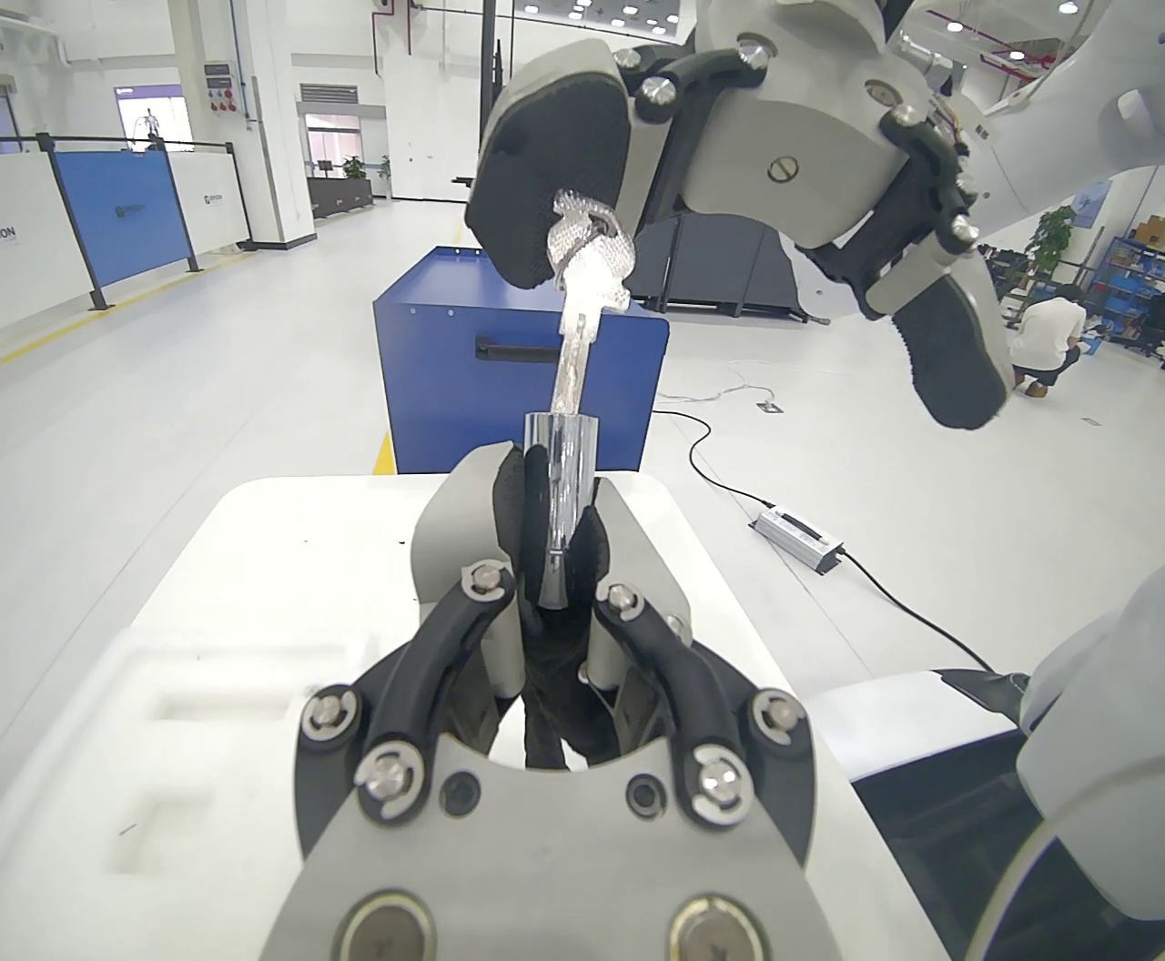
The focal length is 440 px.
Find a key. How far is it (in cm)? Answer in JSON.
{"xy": [588, 248], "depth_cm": 11.9}
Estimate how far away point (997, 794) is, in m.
0.556
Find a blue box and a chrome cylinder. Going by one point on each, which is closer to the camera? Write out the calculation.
Blue box: pixel (467, 345), depth: about 59.8 cm
Chrome cylinder: pixel (568, 439), depth: about 10.8 cm
Depths: 10.8 < 59.8
Closer: chrome cylinder
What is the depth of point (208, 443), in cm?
169.4
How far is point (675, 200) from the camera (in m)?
0.139
